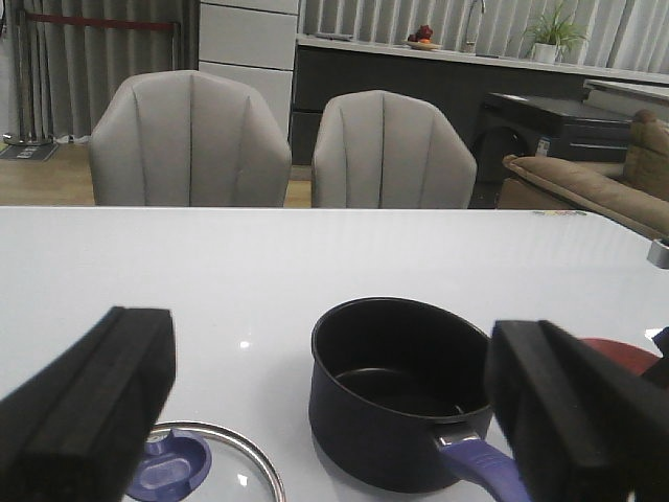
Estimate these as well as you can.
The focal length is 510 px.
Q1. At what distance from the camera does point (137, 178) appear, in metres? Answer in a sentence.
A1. I'd estimate 1.27 meters.

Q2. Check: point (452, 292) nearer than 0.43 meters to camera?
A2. No.

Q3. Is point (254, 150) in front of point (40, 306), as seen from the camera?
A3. No.

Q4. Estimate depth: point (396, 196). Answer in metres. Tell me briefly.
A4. Roughly 1.47 meters from the viewpoint.

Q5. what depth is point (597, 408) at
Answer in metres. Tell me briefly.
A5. Estimated at 0.08 meters.

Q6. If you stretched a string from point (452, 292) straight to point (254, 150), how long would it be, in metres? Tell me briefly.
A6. Roughly 0.75 meters.

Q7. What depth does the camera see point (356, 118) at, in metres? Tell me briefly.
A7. 1.41 meters or so.

